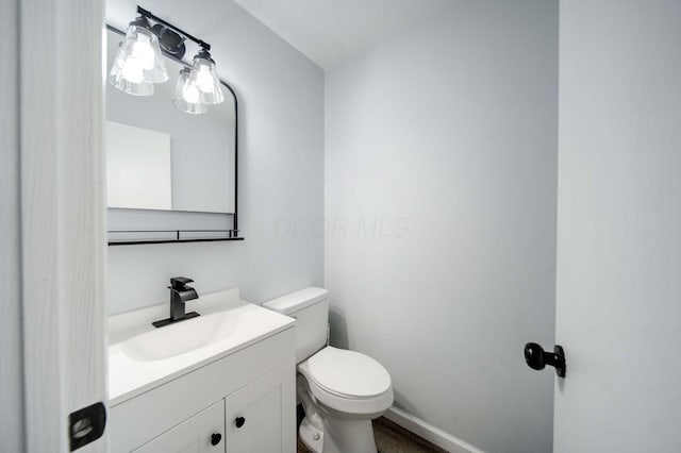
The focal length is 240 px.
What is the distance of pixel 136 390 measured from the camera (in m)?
0.60

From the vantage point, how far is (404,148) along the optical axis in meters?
1.42

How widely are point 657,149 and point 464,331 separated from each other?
44.2 inches

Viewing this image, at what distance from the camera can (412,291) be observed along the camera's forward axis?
141cm

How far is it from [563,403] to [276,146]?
1.57 meters

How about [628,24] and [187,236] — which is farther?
[187,236]

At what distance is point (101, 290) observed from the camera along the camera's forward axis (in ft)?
1.01

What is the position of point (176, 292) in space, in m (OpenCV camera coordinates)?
(-0.67, 0.27, 0.96)

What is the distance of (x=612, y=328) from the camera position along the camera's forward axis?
43 cm

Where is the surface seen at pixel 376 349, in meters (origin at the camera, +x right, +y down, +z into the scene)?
(0.24, 0.81, 1.56)

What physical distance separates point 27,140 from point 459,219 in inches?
54.6

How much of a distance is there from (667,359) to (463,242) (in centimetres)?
92

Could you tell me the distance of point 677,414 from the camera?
0.33 m

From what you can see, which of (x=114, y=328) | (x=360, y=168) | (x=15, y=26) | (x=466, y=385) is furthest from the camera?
(x=360, y=168)

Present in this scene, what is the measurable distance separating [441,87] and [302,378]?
184 centimetres

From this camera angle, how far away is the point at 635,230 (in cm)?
39

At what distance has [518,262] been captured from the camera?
3.59ft

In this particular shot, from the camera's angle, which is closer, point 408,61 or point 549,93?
point 549,93

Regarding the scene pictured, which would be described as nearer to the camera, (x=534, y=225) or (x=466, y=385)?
(x=534, y=225)

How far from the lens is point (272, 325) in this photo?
0.99 meters

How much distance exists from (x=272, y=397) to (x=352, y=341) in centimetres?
81

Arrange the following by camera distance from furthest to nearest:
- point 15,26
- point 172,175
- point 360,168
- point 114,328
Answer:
point 360,168 > point 172,175 > point 114,328 > point 15,26

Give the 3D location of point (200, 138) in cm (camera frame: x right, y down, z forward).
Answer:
(-67, -42, 113)
